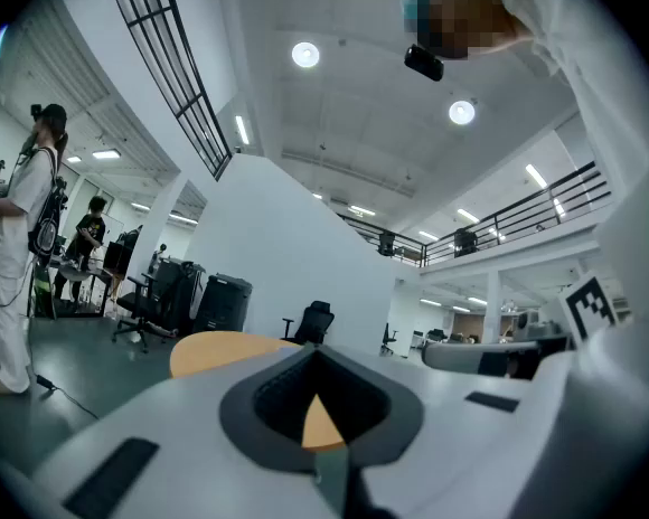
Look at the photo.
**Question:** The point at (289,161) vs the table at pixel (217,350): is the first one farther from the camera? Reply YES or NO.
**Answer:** YES

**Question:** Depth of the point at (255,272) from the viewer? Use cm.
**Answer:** approximately 259.9 centimeters

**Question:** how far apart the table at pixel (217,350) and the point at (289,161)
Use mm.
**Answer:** approximately 6801 millimeters

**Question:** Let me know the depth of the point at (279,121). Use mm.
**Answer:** approximately 4288 millimeters

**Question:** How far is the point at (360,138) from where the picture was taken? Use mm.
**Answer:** approximately 4455 millimeters

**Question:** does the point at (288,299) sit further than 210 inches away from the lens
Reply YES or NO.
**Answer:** NO

